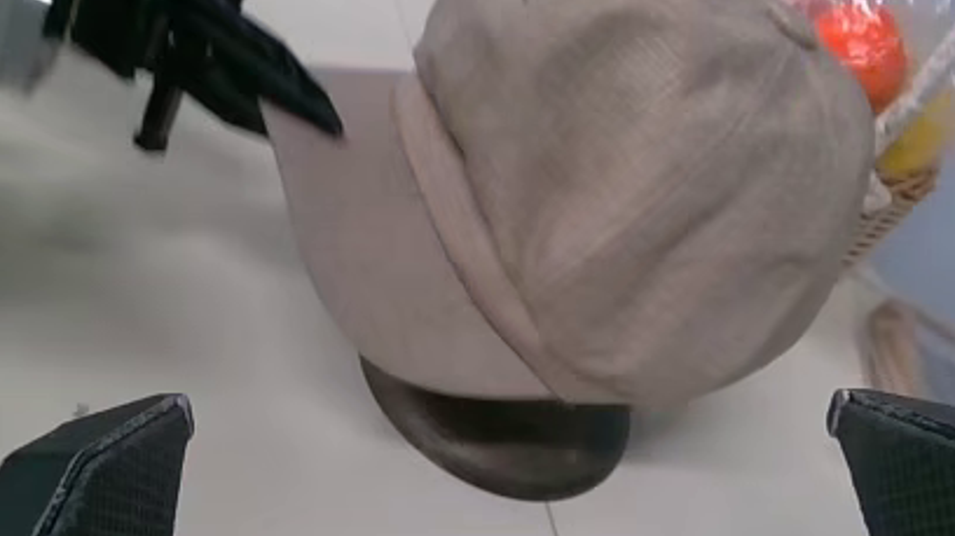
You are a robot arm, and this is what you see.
(1) Can you estimate how wide the soft beige fabric cap actually is? A rough figure will do.
Solution: 8 inches
